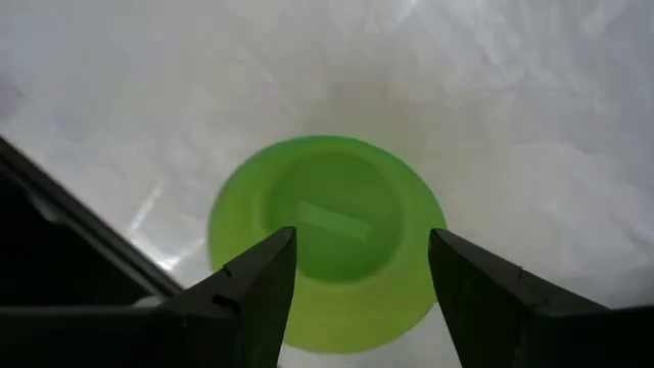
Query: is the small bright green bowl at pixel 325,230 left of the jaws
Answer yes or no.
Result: Yes.
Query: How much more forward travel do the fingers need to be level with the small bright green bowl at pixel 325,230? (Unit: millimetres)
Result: About 97 millimetres, forward only.
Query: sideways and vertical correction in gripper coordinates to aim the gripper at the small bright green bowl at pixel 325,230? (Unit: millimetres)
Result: Shift 12 millimetres left and 48 millimetres down.
